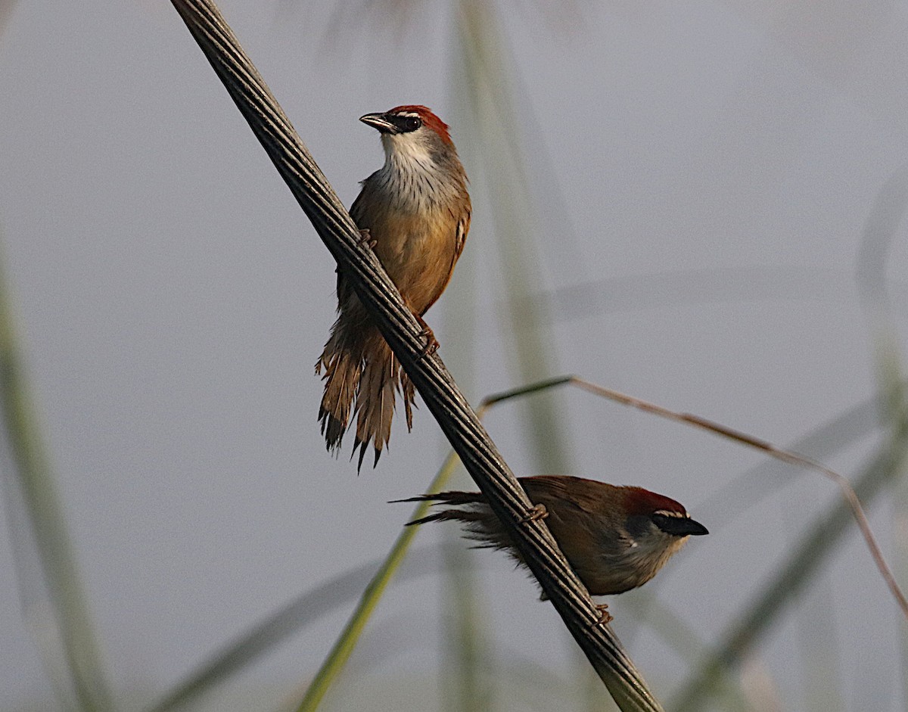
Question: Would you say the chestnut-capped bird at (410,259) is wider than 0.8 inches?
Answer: yes

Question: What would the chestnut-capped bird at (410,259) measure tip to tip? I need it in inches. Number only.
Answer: 6.0

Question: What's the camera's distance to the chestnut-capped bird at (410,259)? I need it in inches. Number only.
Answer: 23.1

